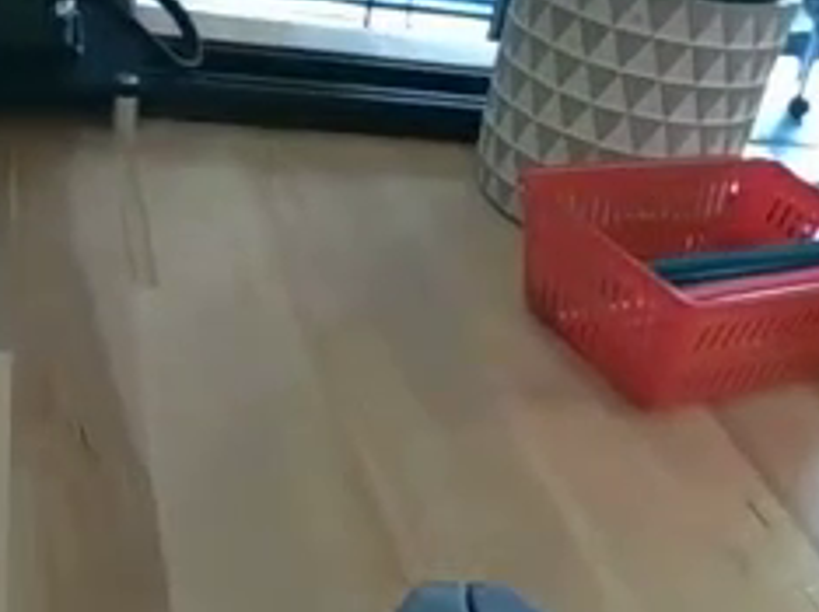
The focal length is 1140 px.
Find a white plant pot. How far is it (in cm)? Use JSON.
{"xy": [631, 64], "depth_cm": 50.0}
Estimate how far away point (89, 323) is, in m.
0.42
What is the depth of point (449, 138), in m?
0.64
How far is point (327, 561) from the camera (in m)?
0.34
